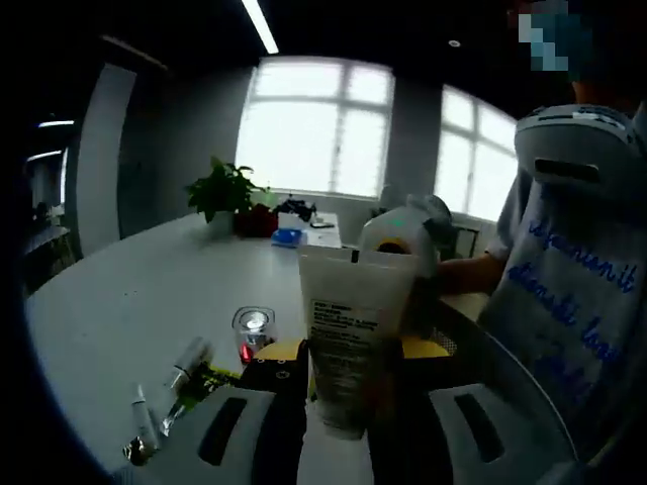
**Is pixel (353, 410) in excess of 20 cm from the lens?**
no

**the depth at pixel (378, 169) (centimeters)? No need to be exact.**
227 cm

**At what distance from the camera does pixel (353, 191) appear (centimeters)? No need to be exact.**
233 cm

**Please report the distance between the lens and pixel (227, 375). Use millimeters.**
252 mm

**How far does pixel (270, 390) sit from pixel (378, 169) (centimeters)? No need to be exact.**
243 cm

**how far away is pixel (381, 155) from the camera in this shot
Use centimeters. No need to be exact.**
222 cm

